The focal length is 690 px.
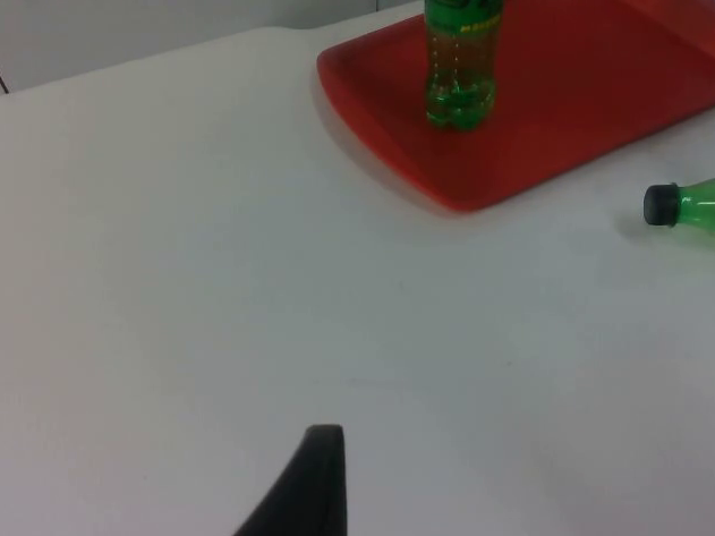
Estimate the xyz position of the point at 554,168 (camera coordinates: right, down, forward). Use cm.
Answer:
(16.2, -8.2, 57.3)

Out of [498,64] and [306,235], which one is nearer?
[306,235]

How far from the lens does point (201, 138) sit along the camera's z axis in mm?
632

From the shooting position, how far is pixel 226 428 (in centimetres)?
44.0

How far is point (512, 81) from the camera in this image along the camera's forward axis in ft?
2.15

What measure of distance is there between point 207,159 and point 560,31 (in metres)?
0.37

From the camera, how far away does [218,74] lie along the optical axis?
0.70 m

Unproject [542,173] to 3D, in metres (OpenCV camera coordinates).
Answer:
(0.150, -0.077, 0.569)

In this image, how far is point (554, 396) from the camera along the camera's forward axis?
17.39 inches

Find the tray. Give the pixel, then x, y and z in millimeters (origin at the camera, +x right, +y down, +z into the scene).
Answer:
(584,120), at (198, -129, 612)

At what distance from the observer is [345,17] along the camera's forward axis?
777 millimetres

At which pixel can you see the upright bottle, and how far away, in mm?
(460, 64), 564 mm

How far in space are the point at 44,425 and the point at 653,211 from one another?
43.9 centimetres

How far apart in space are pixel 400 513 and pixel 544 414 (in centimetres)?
11.1

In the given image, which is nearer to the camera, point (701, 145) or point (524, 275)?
point (524, 275)

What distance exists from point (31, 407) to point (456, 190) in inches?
13.53

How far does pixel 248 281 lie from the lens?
0.52 metres

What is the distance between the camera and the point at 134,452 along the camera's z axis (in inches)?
17.05

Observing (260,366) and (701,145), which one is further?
(701,145)
